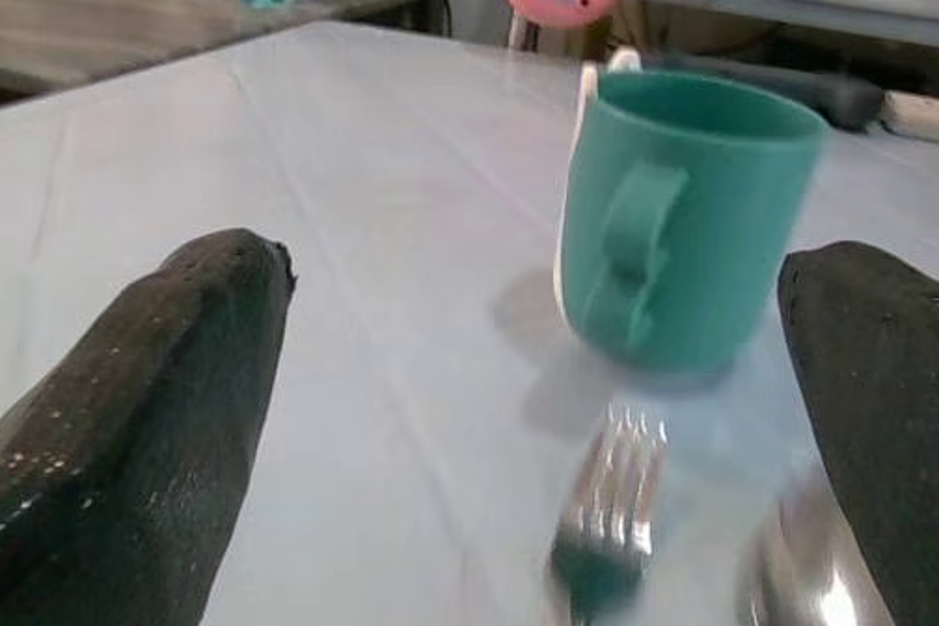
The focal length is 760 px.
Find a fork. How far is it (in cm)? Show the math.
Position in the image: (602, 531)
Endpoints: (558, 529), (646, 558)
Span in pixels = √((646 − 558)² + (558 − 529)²) = 93 px
Physical span ≈ 2.3 cm
Distance from the camera = focal length × physical span ÷ span in pixels = 760 × 2.3 ÷ 93 = 18.8 cm
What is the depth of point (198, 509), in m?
0.074
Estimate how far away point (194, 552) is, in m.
0.073
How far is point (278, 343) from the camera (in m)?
0.099
